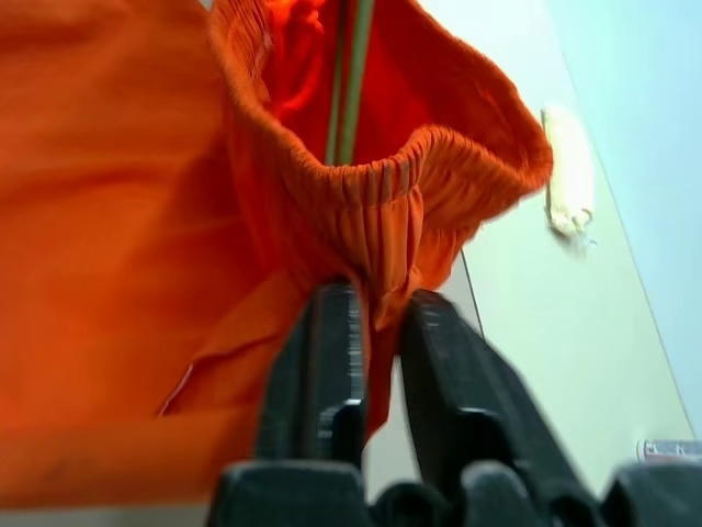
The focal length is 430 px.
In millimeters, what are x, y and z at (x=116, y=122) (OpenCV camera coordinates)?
(-104, -63, 196)

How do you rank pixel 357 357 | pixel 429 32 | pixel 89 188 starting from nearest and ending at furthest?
pixel 357 357 → pixel 429 32 → pixel 89 188

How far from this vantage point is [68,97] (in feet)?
0.619

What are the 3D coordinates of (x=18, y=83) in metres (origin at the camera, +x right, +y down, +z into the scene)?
(-0.140, -0.076, 0.183)

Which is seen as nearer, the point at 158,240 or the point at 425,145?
the point at 425,145

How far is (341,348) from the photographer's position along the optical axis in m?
0.069

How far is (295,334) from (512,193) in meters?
0.066

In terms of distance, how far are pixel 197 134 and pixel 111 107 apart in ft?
0.128

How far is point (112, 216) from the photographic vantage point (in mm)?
180

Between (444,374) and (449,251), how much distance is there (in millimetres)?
52

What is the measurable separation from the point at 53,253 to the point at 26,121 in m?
0.060

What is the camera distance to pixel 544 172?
10.8cm

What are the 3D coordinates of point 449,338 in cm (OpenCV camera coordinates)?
(1.8, 1.3, 7.4)

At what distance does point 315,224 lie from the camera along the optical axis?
87 mm

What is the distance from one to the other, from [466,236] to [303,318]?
0.192 feet

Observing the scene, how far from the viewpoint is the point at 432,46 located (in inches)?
4.95

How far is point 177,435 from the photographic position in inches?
5.35

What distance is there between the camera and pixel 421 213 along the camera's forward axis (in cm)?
8.8

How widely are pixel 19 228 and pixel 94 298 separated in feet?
0.131

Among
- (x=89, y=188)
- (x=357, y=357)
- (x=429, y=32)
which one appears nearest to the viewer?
(x=357, y=357)

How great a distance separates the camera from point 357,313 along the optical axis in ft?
0.250

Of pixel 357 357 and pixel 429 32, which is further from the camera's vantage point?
pixel 429 32

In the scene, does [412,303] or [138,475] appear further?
[138,475]
